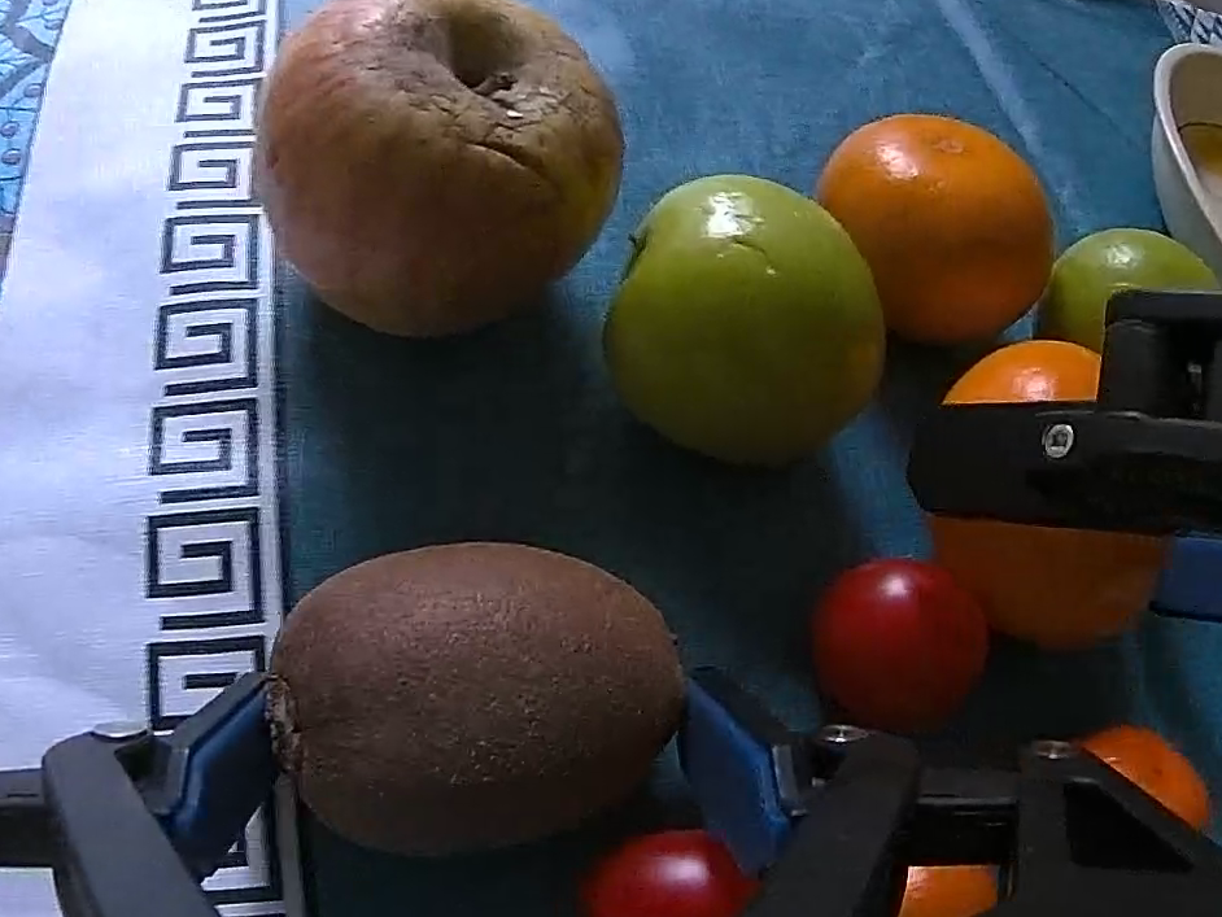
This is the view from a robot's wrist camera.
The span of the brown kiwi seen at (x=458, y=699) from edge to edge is 59 millimetres.
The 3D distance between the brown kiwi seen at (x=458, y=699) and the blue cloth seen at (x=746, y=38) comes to 235 millimetres.
